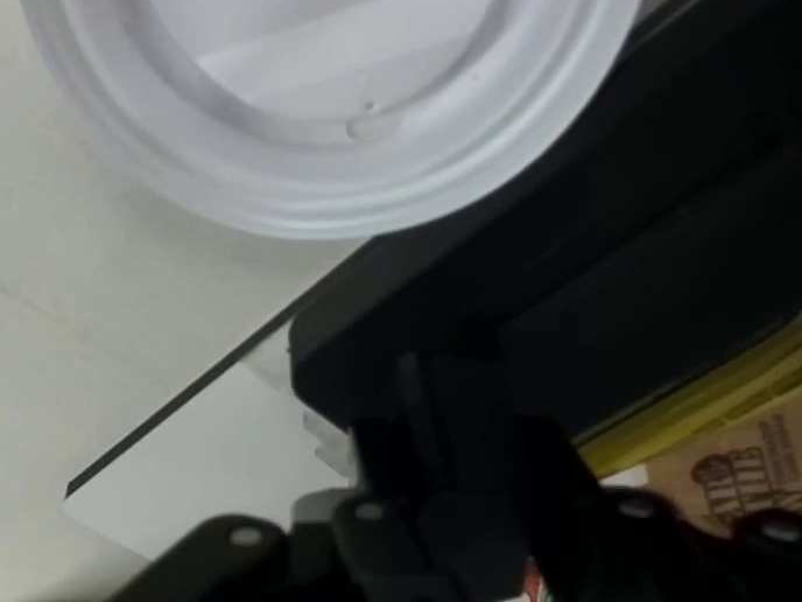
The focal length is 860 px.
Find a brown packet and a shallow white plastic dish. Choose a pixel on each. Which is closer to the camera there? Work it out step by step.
Brown packet: pixel (782, 460), depth ≈ 20.4 cm
Shallow white plastic dish: pixel (322, 83), depth ≈ 14.9 cm
Depths: 14.9 < 20.4
Answer: shallow white plastic dish
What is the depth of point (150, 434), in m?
0.214
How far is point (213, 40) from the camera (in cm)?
14.5
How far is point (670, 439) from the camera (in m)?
0.197
